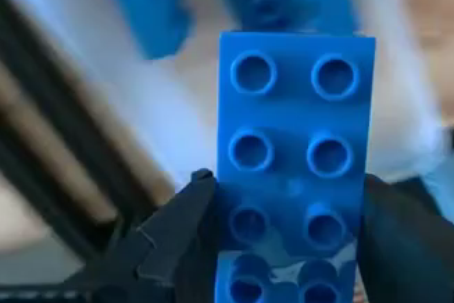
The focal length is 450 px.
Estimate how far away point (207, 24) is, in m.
0.246
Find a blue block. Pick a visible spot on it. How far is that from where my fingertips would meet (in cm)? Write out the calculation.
Where the fingertips would meet: at (287, 192), depth ~ 11.0 cm
Blue block: at (295, 75), depth ~ 9.0 cm
Forward = object depth - fingertip depth = 9.0 - 11.0 = -2.0 cm
Right of the fingertips ~ 0.0 cm
Down from the fingertips ~ -2.7 cm
Straight-line distance = sqrt(forward**2 + right**2 + down**2) = sqrt((-2.0)**2 + 0.0**2 + (-2.7)**2) = 3.4 cm
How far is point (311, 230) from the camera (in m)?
0.094
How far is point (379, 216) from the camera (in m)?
0.084
